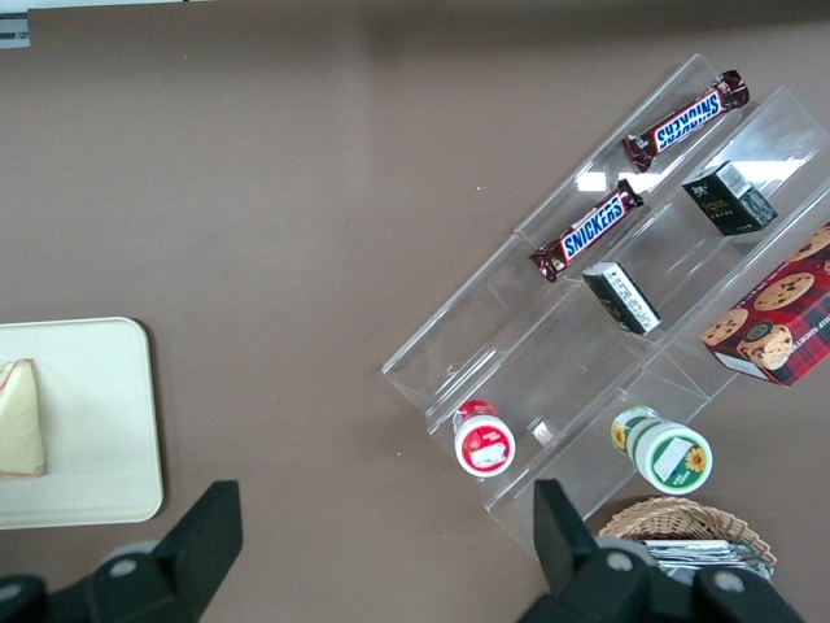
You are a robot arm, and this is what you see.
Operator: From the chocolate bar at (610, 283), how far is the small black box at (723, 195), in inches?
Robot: Between the chocolate bar at (610, 283) and the small black box at (723, 195), the distance is 5.4 inches.
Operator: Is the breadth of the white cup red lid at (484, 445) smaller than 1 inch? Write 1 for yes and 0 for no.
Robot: 0
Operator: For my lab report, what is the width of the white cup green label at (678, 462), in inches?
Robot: The breadth of the white cup green label at (678, 462) is about 1.5 inches.
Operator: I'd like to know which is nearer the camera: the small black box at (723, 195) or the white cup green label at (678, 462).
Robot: Between the small black box at (723, 195) and the white cup green label at (678, 462), the one that comes first in depth is the white cup green label.
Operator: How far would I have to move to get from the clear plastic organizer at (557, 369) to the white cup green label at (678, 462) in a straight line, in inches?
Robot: Straight-line distance, the clear plastic organizer at (557, 369) to the white cup green label at (678, 462): 9.6 inches.
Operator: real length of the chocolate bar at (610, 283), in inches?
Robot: Judging from the image, the chocolate bar at (610, 283) is about 3.0 inches long.
